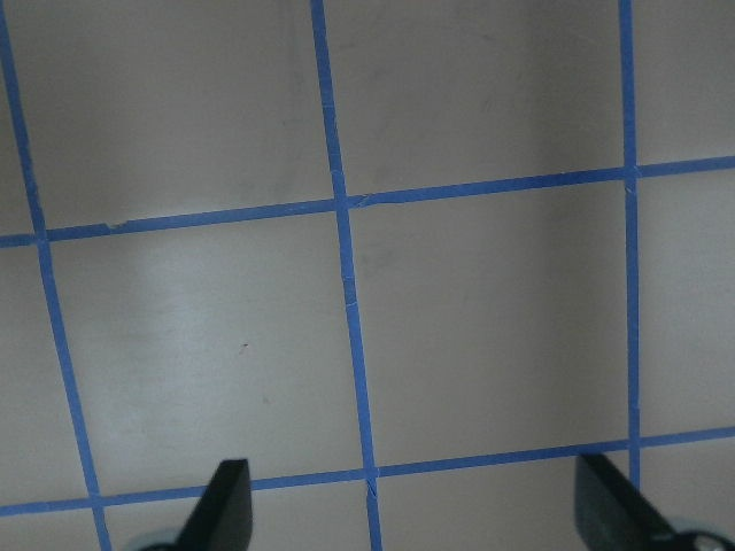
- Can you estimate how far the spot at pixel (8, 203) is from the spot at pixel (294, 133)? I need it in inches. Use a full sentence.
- Between the spot at pixel (294, 133) and the spot at pixel (8, 203), the distance is 9.4 in.
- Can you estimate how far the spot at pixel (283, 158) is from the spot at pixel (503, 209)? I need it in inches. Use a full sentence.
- Between the spot at pixel (503, 209) and the spot at pixel (283, 158), the distance is 7.3 in.
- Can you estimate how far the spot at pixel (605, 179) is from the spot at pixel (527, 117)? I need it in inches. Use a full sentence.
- Between the spot at pixel (527, 117) and the spot at pixel (605, 179), the distance is 3.3 in.
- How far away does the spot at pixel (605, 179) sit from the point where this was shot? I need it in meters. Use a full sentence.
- The distance between the lens and the spot at pixel (605, 179) is 0.438 m.
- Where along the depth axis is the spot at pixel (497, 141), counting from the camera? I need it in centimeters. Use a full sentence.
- From the viewpoint of this photo, the spot at pixel (497, 141) is 43.1 cm away.
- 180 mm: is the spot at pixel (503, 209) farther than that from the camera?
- yep
